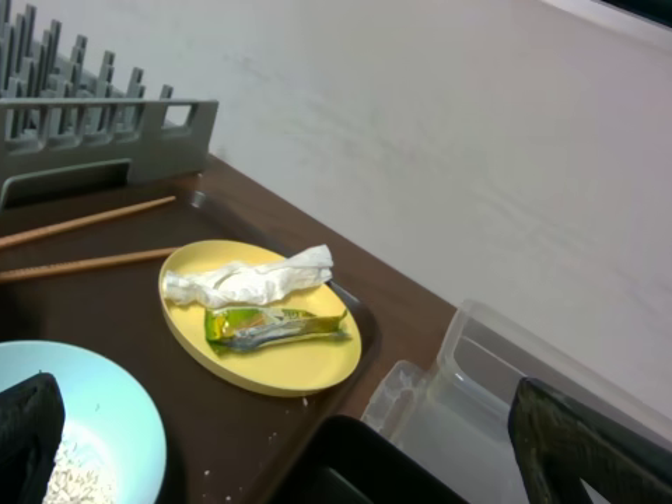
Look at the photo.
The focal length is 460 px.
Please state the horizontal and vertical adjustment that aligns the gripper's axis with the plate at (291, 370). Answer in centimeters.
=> right 1, down 17
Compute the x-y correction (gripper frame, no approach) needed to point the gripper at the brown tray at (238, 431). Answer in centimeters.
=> left 3, down 16
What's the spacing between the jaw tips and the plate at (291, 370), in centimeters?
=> 27
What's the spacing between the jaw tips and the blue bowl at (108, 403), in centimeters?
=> 19
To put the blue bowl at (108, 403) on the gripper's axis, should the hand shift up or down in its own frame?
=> down
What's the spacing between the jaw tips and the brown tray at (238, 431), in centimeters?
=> 22
